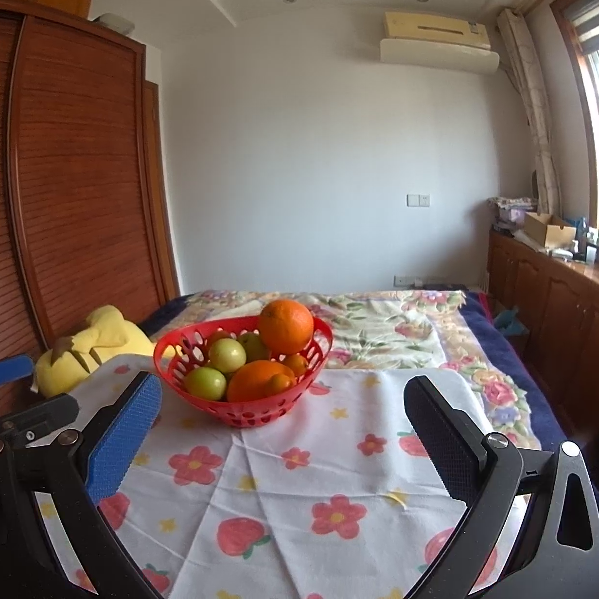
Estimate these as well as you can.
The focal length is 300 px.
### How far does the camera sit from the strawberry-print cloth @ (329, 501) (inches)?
It's about 10.0 in away.

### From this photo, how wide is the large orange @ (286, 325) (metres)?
Somewhere near 0.079 m.

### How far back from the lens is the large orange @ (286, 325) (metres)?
The depth is 0.410 m.

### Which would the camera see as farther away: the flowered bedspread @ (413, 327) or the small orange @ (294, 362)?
That would be the flowered bedspread.

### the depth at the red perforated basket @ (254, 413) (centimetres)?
Its depth is about 32.4 cm.

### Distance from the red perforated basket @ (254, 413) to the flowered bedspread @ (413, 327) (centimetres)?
They're about 97.4 cm apart.

